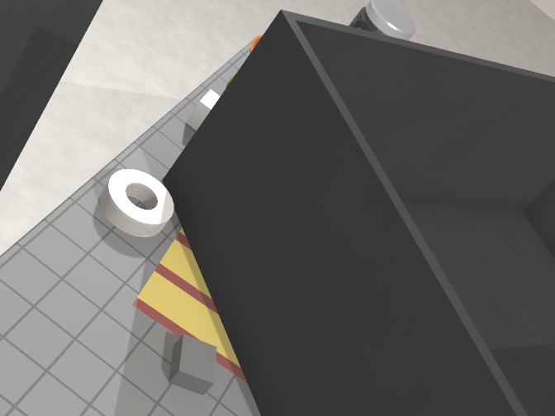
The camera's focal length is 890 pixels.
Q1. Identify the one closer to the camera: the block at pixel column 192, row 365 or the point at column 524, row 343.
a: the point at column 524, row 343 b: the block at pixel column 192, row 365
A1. b: the block at pixel column 192, row 365

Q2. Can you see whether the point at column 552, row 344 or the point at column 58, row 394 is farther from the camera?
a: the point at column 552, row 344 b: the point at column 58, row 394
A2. a: the point at column 552, row 344

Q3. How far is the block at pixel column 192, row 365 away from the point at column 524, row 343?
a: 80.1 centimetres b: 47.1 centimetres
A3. b: 47.1 centimetres

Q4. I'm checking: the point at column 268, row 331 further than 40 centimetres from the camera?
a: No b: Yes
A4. b: Yes

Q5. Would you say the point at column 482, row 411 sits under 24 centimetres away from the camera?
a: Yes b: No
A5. b: No

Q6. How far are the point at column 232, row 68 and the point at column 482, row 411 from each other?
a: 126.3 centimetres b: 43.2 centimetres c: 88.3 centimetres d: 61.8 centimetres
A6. d: 61.8 centimetres

